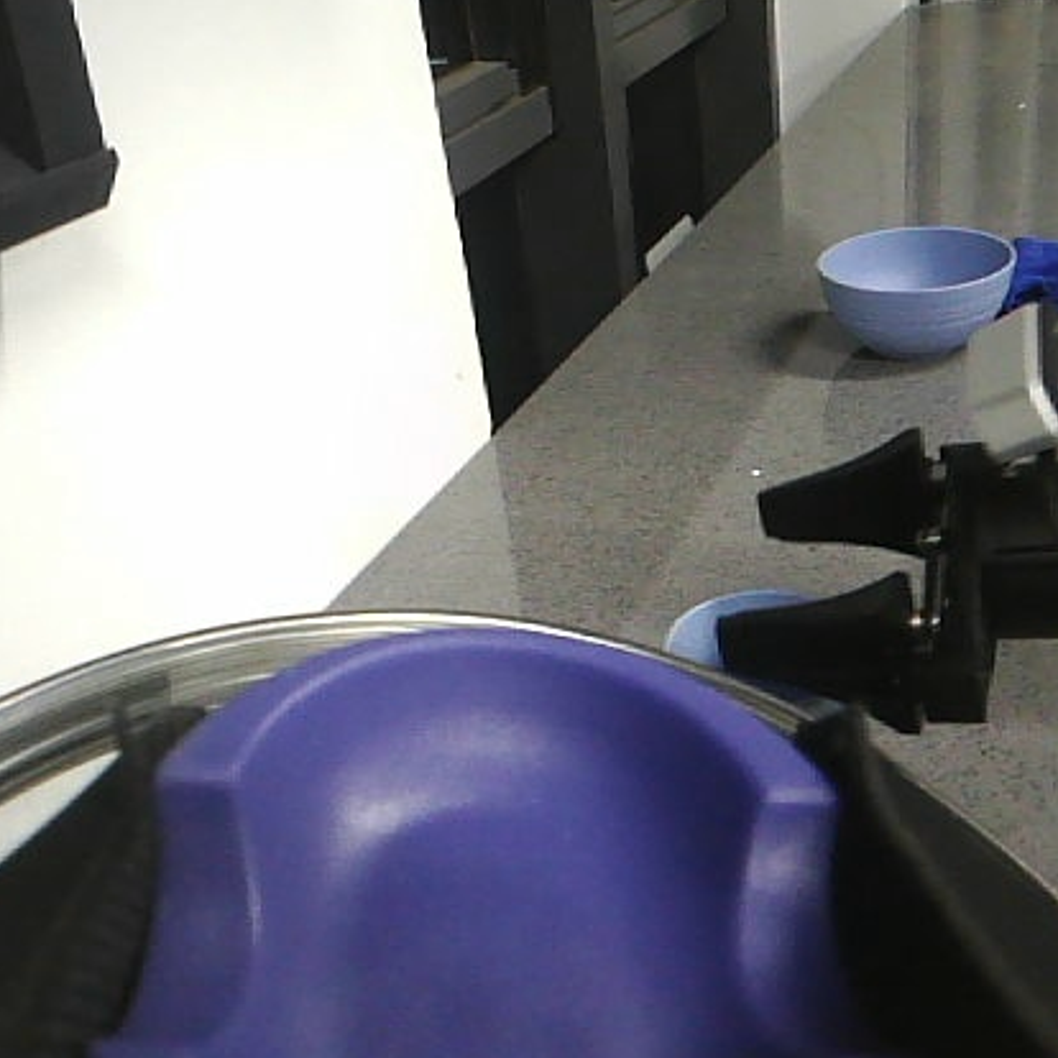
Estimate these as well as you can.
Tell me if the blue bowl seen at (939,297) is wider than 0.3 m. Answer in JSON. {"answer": false}
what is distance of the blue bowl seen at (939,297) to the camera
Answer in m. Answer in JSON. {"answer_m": 0.889}
